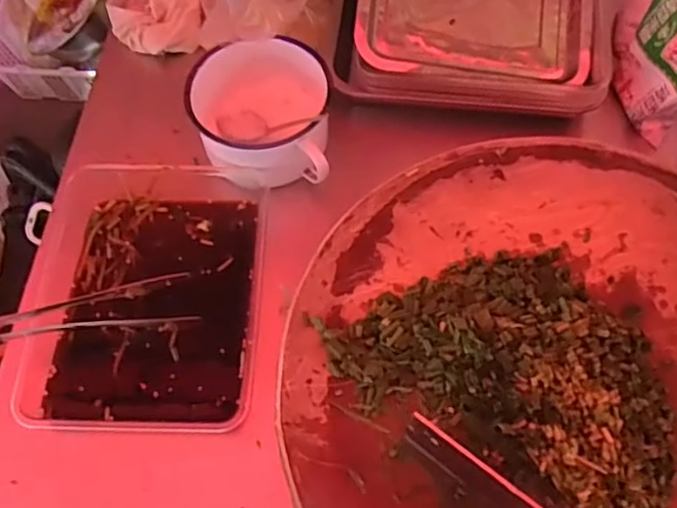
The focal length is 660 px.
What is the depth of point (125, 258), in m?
0.615
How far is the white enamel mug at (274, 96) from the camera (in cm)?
70.8
